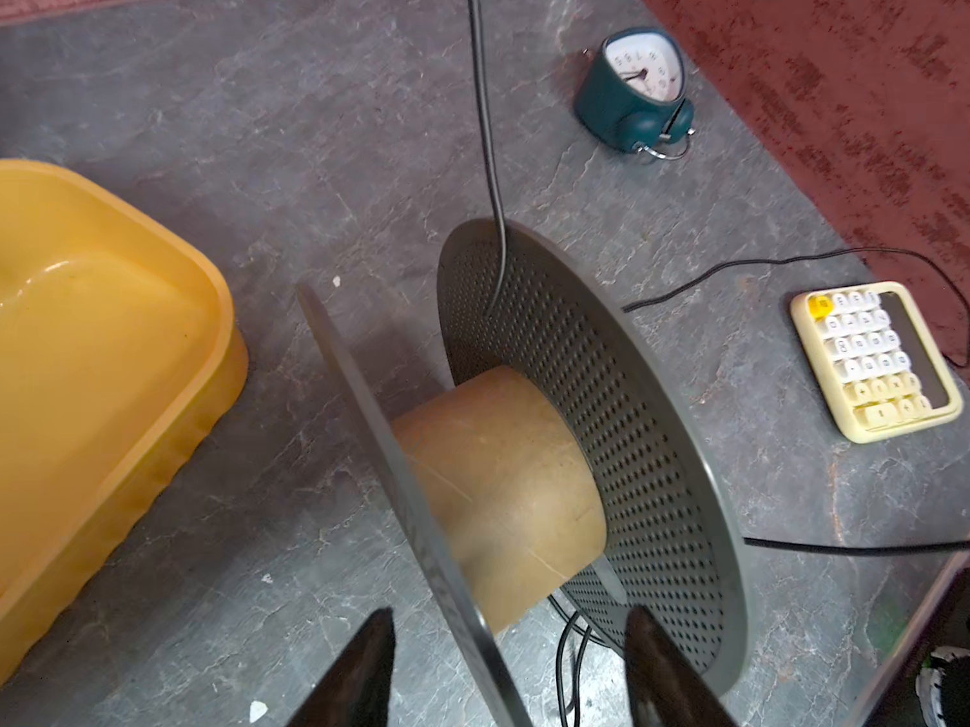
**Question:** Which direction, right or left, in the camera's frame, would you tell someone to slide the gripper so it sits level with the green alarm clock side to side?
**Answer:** right

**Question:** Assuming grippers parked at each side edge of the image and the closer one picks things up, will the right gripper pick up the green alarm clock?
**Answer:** yes

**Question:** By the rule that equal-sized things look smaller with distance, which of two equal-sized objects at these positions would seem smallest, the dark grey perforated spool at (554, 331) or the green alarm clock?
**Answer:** the green alarm clock

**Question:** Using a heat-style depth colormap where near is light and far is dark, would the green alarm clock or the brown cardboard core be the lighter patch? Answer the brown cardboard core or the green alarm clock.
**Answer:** the brown cardboard core

